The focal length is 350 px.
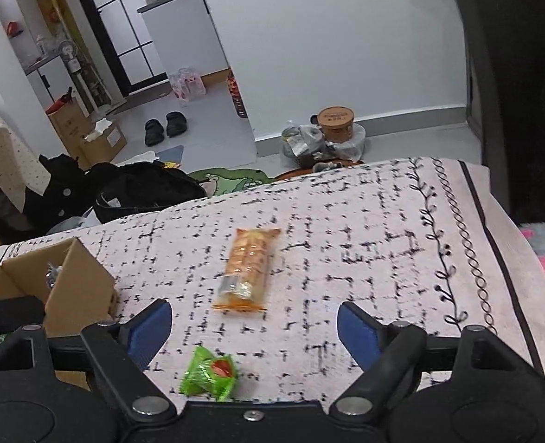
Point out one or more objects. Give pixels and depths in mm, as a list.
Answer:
- orange pack (246, 272): 313 mm
- green packet (210, 374): 242 mm

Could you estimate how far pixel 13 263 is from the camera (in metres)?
0.34

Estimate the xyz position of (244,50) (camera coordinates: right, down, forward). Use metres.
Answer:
(-0.099, -0.630, 1.168)

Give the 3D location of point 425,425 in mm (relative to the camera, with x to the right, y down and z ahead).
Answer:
(27, 35, 48)

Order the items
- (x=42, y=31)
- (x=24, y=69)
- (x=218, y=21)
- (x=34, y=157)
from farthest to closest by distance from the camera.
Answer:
(x=42, y=31)
(x=24, y=69)
(x=218, y=21)
(x=34, y=157)

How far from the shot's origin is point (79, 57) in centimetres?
249.1

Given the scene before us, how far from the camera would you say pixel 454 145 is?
46.17 inches

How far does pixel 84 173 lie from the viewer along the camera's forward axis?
4.875 feet

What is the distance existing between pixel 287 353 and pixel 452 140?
1233mm

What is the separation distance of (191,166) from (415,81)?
1.04 m

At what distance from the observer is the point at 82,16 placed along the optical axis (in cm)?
238.1

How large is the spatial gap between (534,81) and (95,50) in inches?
131.66

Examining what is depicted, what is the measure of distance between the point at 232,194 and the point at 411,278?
10.12 inches

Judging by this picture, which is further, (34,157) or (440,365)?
(34,157)

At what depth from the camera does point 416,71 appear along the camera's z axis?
1.15 metres

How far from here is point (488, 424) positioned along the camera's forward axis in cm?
4.5

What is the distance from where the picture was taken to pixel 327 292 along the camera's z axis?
0.29m

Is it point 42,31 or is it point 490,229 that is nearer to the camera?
point 490,229
